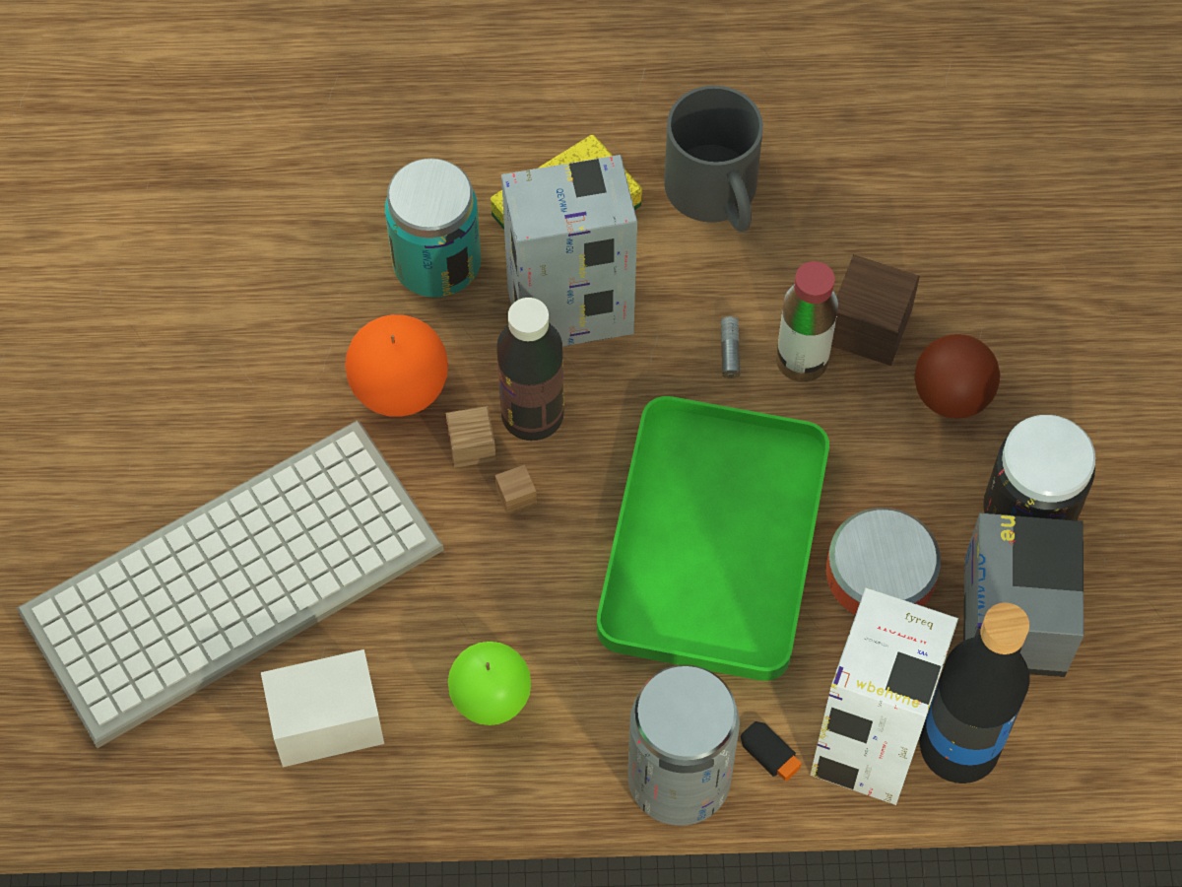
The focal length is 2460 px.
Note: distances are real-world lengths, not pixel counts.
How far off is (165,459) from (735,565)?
0.46 m

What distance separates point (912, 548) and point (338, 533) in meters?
0.44

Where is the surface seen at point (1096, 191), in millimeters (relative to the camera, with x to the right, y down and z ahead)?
(424, -211, 2059)

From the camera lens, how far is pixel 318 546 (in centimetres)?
189.0

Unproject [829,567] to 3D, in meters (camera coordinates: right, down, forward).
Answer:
(0.182, 0.094, 1.870)

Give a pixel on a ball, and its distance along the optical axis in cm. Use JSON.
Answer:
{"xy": [956, 375], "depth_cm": 190.7}

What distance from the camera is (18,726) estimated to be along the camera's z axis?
6.038ft

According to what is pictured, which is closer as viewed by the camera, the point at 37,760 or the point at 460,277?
the point at 37,760

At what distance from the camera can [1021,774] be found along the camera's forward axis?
1.82 meters

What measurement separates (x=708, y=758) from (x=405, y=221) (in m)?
0.51

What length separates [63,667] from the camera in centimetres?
184.7

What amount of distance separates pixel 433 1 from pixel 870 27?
381mm

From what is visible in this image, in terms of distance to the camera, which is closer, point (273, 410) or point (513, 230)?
point (513, 230)

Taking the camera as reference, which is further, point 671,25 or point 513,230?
point 671,25

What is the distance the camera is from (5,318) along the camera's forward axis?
6.568 ft

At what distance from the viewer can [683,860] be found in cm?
255.3

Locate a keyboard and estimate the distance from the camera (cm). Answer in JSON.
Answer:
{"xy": [228, 581], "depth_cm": 187.6}

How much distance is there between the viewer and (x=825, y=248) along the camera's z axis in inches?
80.05

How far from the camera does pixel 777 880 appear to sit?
2.54m
